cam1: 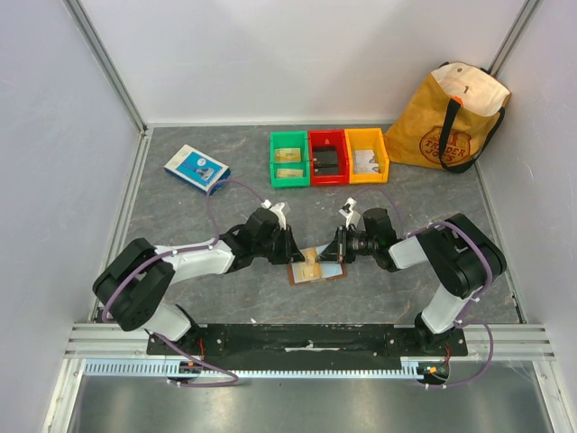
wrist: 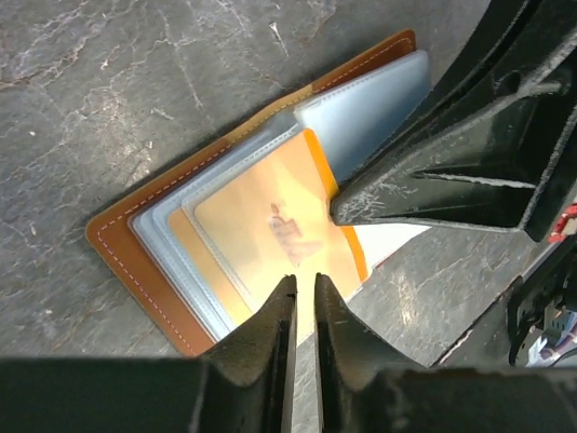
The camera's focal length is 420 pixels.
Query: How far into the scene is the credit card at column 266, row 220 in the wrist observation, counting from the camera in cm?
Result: 16.3
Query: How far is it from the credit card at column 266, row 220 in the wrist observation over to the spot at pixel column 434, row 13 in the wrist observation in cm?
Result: 14.5
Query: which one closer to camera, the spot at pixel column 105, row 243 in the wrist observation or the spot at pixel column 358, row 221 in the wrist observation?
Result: spot at pixel column 105, row 243 in the wrist observation
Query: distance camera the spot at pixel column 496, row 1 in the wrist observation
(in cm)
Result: 15.6
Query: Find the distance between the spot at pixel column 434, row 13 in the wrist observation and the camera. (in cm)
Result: 21.7
